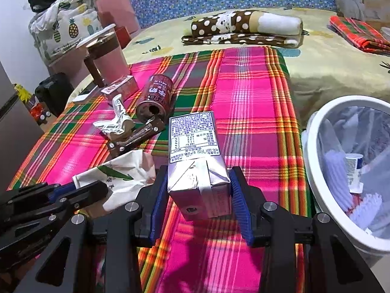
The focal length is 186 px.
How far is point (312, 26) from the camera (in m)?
0.708
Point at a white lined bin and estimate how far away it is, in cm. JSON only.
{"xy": [352, 99], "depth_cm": 21.1}
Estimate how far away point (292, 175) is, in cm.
16.9
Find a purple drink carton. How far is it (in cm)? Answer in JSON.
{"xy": [193, 137], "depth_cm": 12.4}
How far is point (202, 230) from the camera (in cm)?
15.1
